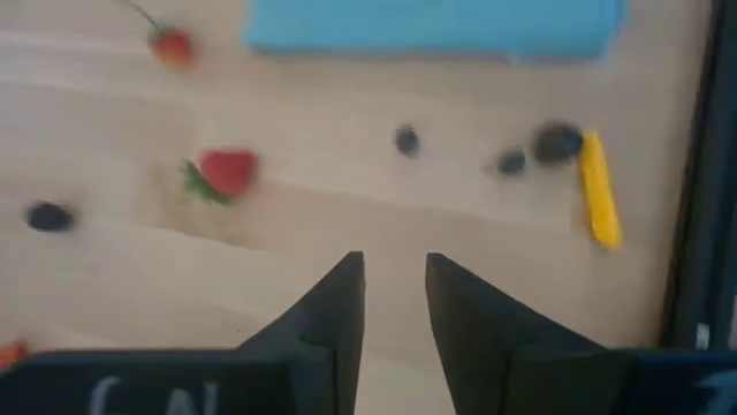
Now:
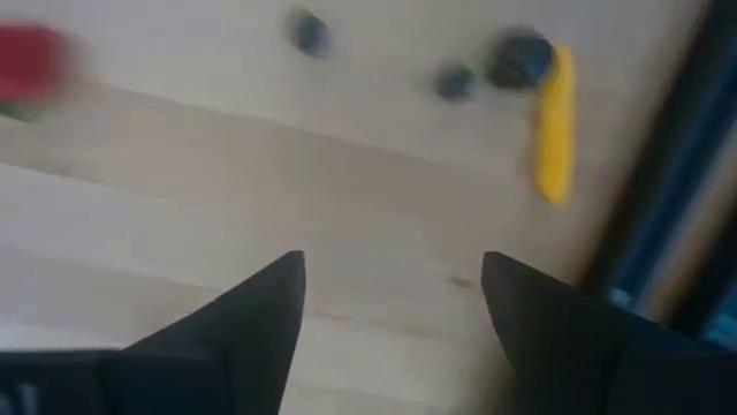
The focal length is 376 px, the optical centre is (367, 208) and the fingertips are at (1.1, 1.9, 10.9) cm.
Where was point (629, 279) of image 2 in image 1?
[706, 314]
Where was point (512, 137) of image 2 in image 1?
[563, 201]
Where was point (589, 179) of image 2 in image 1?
[639, 230]
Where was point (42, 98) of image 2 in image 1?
[242, 191]
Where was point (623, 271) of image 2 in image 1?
[696, 308]
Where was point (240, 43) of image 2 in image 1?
[363, 150]
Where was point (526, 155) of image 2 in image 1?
[580, 214]
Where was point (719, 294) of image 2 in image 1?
out of view
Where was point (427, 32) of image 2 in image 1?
[489, 131]
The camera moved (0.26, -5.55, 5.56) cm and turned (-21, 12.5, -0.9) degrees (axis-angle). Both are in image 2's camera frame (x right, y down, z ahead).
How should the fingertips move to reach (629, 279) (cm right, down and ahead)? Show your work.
Same point in image 1: (706, 314)
Lens distortion: small
With the camera's turn undone = (706, 314) rotated by (21, -12.5, 0.9) degrees = (572, 172)
Disparity in y = 172 - 279 = -107 px
Pixels from centre = 172 - 208 = -36 px
Depth = (focal length × move down - pixels from centre × move ahead) / disparity = (376 × (-5.55) - (-36) × 5.56) / (-107) = (-2086.8 - (-200.16)) / (-107) = -1886.64 / (-107) = 17.6 cm
Right of the camera ≈ 12.4 cm
Down from the camera ≈ 3.4 cm
From the fingertips = (right, down, depth) - fingertips = (12.4, 3.4, 17.6) - (1.1, 1.9, 10.9) = (11.3, 1.5, 6.7) cm
Between the fingers? no
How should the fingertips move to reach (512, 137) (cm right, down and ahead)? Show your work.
Same point in image 1: (563, 201)
Lens distortion: small
With the camera's turn undone = (563, 201) rotated by (21, -12.5, 0.9) degrees = (479, 65)
Disparity in y = 65 - 137 = -72 px
Pixels from centre = 65 - 208 = -143 px
Depth = (focal length × move down - pixels from centre × move ahead) / disparity = (376 × (-5.55) - (-143) × 5.56) / (-72) = (-2086.8 - (-795.08)) / (-72) = -1291.72 / (-72) = 17.9 cm
Right of the camera = (x - centre x) × depth / focal length = (512 - 367) × 17.9 / 376 = 6.9 cm
Down from the camera = (y - centre y) × depth / focal length = (137 - 208) × 17.9 / 376 = -3.4 cm
From the fingertips = (right, down, depth) - fingertips = (6.9, -3.4, 17.9) - (1.1, 1.9, 10.9) = (5.8, -5.3, 7.0) cm
Between the fingers? no
